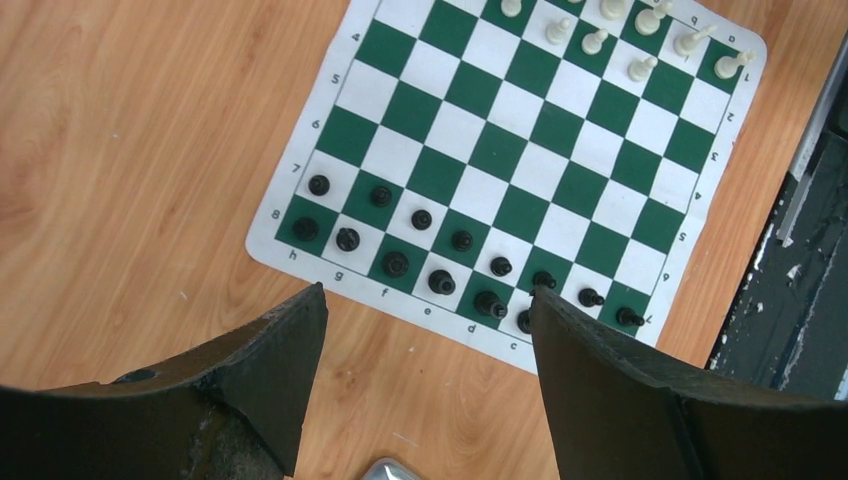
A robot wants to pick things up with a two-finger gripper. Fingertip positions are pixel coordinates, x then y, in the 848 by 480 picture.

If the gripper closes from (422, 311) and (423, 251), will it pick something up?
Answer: No

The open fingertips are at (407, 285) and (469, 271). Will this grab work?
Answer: Yes

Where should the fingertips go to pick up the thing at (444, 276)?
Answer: [[440, 311], [441, 251]]

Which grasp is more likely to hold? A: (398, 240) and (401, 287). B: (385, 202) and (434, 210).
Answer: A

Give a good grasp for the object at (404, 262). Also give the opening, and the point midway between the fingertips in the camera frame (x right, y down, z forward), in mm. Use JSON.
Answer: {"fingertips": [[372, 263], [418, 265]], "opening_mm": 35, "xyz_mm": [-27, 15, 332]}

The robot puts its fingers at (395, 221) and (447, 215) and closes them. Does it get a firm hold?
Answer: Yes

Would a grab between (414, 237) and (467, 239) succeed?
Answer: No

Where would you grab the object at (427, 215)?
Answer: [[390, 231], [452, 208]]

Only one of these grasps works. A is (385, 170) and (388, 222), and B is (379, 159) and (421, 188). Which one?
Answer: A

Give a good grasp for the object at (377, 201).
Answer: [[369, 210], [392, 181]]

